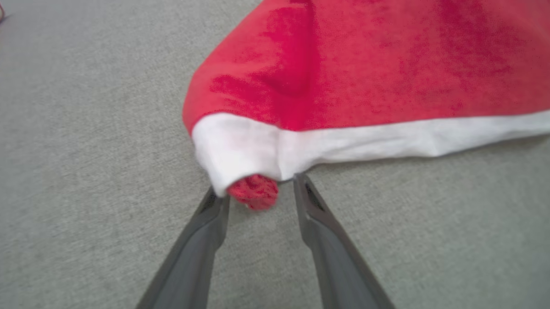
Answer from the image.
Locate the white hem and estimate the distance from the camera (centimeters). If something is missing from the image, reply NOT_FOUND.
(386, 140), 11.6 cm
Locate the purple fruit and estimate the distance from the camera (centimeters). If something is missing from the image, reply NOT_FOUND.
NOT_FOUND
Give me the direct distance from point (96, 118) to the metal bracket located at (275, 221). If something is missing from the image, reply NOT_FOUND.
NOT_FOUND
